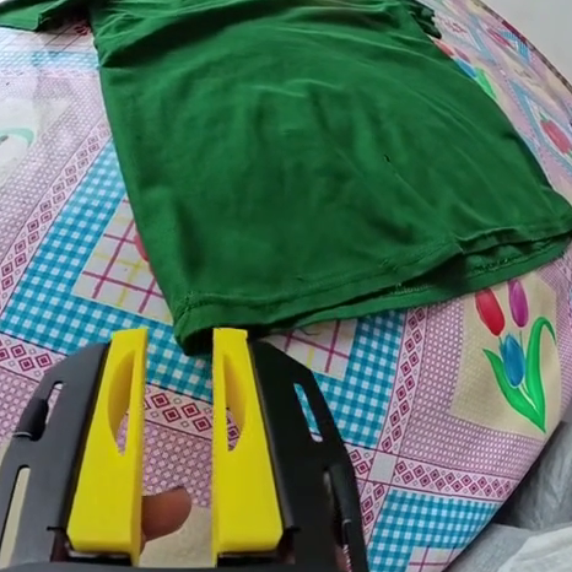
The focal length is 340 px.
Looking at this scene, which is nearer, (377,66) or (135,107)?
(135,107)

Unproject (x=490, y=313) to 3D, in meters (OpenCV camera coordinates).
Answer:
(0.187, 0.018, 0.294)

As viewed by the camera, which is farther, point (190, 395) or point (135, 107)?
point (135, 107)

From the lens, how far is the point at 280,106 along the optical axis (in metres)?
0.299

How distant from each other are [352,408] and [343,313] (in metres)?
0.060

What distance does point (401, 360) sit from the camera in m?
0.238

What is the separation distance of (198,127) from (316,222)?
0.121 meters

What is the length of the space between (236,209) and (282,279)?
5.8cm

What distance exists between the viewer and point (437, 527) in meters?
0.201

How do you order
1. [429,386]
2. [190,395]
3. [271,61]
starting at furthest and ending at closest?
[271,61]
[429,386]
[190,395]

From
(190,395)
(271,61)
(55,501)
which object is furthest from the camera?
(271,61)

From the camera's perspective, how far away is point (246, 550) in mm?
56

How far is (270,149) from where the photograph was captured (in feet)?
0.884

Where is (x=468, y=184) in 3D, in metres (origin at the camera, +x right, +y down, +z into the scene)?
(0.199, -0.110, 0.351)

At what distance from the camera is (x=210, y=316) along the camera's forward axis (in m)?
0.181

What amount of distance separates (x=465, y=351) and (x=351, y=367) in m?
0.114

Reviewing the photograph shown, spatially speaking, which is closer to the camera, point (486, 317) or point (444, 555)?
point (444, 555)

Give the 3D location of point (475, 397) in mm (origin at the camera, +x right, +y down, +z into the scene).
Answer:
(157, 80, 255)

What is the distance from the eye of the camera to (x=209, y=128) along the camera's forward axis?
0.263m

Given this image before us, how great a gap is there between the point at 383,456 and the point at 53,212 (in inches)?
10.69

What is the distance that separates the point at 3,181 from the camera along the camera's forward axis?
0.194m

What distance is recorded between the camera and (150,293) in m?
0.193

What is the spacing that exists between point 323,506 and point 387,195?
26.5cm
